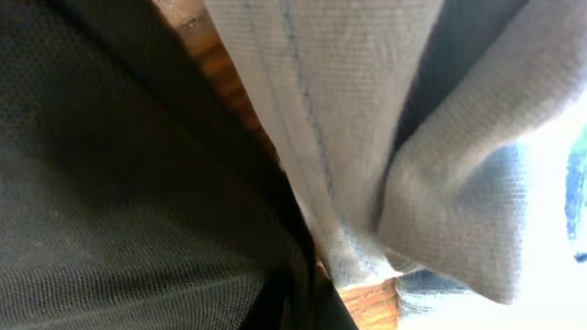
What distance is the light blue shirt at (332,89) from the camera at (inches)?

2.2 in

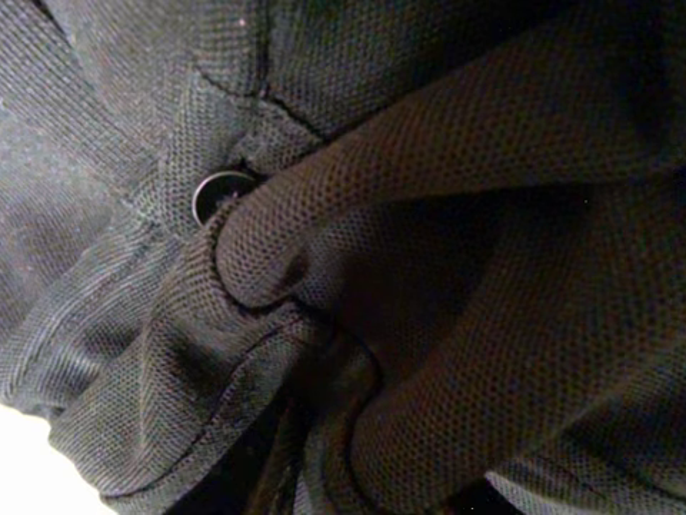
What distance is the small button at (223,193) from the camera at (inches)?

3.5 in

